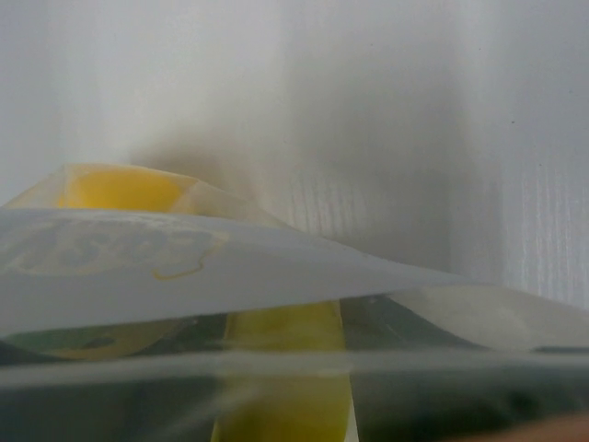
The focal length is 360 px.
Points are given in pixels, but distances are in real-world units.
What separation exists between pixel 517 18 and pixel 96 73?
0.228 m

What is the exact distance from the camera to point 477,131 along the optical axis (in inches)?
4.72

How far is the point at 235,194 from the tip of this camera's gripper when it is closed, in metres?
0.051

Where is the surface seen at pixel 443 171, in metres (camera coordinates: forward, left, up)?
(0.127, -0.052, 0.018)

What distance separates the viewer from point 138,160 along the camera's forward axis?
0.698 feet

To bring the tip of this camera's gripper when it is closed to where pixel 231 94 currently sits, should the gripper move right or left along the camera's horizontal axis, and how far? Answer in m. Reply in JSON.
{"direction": "left", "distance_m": 0.026}

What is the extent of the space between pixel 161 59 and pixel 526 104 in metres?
0.174

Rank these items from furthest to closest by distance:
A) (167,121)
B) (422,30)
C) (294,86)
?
(167,121), (294,86), (422,30)

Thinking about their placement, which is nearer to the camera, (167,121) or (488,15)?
(488,15)

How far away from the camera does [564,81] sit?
106 mm

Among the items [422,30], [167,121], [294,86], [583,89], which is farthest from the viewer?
[167,121]

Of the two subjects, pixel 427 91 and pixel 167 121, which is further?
pixel 167 121

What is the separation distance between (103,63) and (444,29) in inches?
7.82

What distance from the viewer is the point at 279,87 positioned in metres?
0.158

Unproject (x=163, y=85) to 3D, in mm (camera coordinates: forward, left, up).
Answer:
(195, 71, 76)

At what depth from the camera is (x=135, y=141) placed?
0.212 m

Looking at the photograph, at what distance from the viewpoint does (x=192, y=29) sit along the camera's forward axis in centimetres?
18.0

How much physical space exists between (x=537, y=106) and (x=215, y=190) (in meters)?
0.134

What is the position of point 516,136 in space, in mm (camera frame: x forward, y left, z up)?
(114, -71, 28)

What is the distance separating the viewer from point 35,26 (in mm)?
257

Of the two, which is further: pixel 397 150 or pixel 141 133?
pixel 141 133

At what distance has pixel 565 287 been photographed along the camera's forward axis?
112 mm

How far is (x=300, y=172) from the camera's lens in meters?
0.157

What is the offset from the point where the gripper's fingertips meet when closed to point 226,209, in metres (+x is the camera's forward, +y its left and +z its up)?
(0.022, 0.028, 0.027)

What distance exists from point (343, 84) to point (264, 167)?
0.050m

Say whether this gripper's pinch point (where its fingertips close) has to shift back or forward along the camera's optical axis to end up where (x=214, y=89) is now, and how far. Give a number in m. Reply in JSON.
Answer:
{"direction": "forward", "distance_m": 0.028}
